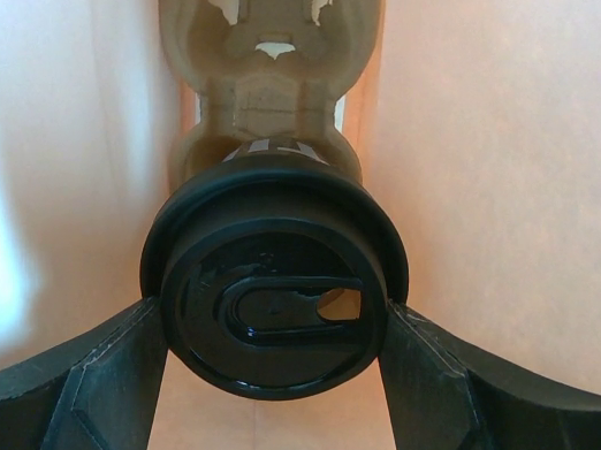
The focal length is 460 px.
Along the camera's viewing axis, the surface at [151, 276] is 13.9 centimeters out.
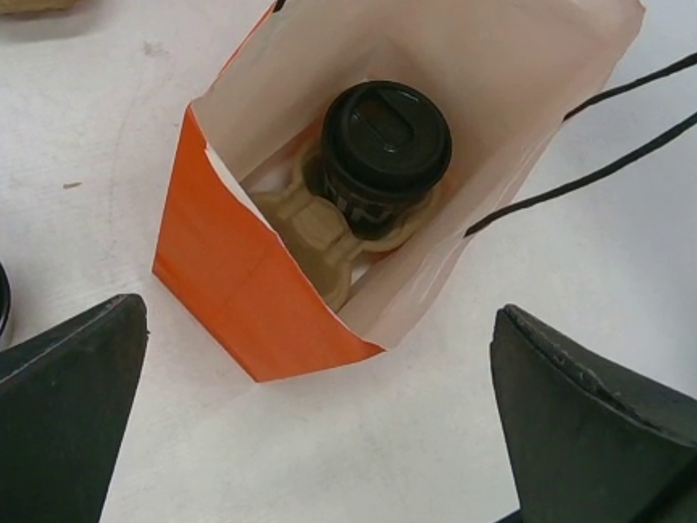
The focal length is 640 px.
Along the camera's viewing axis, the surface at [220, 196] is 22.4 centimeters out.
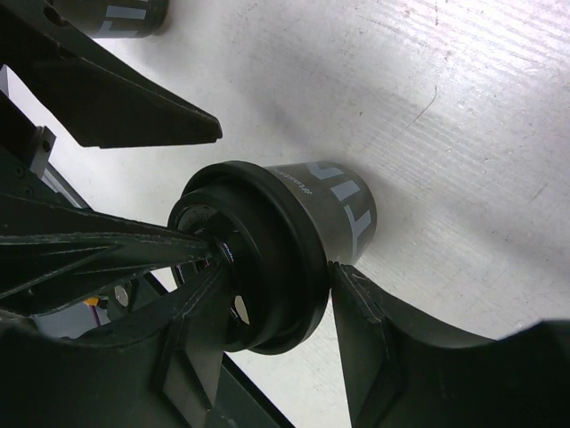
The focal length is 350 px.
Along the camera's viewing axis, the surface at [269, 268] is 12.8 centimeters out.
